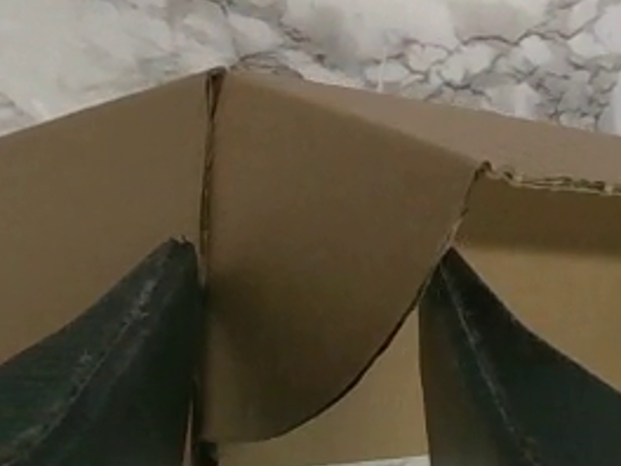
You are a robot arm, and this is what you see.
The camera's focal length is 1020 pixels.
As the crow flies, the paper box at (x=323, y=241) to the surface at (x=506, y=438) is 6 centimetres.
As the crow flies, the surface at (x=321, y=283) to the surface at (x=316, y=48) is 27 centimetres.
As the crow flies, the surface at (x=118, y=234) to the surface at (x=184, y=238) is 2 centimetres.
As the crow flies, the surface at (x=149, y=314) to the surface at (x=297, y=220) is 4 centimetres.
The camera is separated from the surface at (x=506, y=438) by 8 centimetres.
